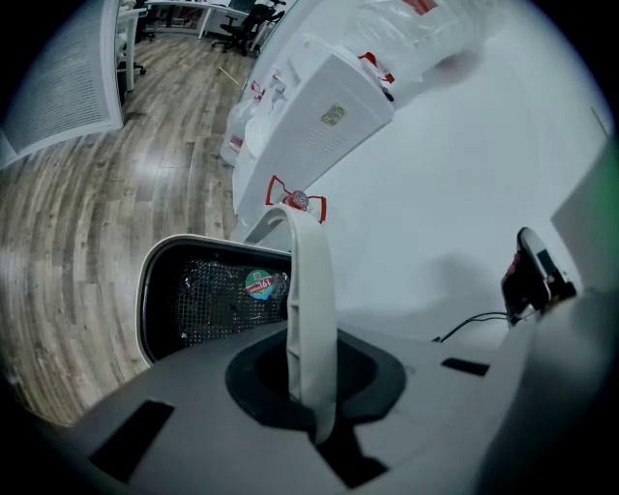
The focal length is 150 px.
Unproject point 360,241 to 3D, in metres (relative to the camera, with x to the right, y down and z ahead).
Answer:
(0.182, -0.027, 0.493)

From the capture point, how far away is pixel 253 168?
0.478 metres

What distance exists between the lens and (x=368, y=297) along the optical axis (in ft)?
1.568

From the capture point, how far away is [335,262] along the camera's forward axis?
59.4cm

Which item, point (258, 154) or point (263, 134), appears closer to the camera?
point (263, 134)

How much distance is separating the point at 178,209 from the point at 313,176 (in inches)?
28.84

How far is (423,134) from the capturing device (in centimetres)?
27.7

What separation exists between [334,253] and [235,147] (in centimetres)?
82.2

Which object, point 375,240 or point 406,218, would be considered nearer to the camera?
point 406,218

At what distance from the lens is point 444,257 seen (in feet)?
0.942

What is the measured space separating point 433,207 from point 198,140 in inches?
52.60

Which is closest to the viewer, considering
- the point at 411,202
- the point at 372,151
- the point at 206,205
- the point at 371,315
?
the point at 411,202

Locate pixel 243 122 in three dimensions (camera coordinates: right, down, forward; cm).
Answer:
(-31.8, -62.3, 55.1)

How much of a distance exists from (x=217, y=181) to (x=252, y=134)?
50.1cm

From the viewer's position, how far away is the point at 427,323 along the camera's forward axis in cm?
31.8

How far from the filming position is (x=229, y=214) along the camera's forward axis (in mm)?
789

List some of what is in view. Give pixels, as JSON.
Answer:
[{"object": "container", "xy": [218, 296]}, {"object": "white curved strip", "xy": [312, 300]}]

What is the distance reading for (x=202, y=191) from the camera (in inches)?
28.28
